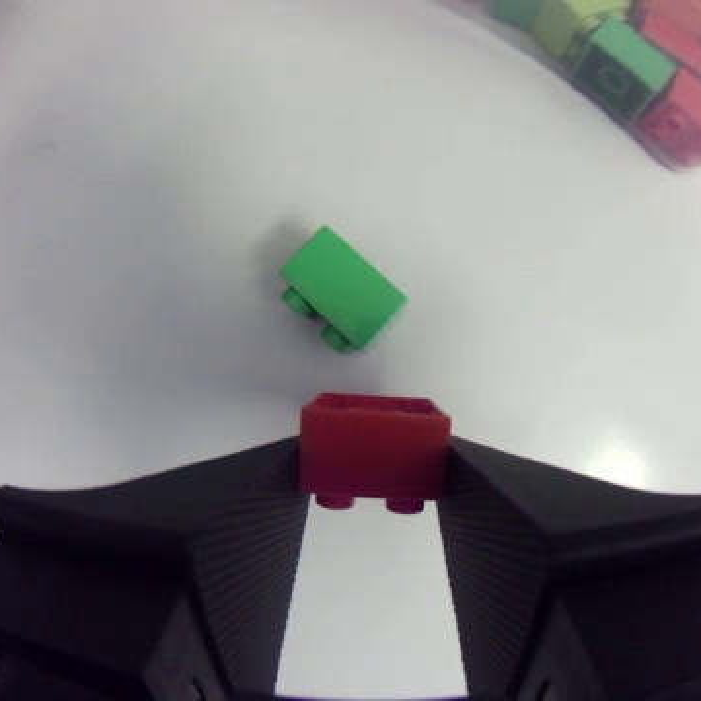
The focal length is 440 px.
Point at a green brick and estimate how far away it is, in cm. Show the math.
Pixel: (341, 291)
Endpoints: (294, 254), (378, 330)
Size in pixels = √((378 - 294)² + (330 - 254)²) = 113 px
Actual size ≈ 3.1 cm
Depth = focal length × actual size / size in pixels = 440 × 3.1 / 113 = 12.1 cm
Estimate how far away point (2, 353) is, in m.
0.154
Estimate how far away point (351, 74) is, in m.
0.157
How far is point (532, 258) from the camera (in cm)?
14.8
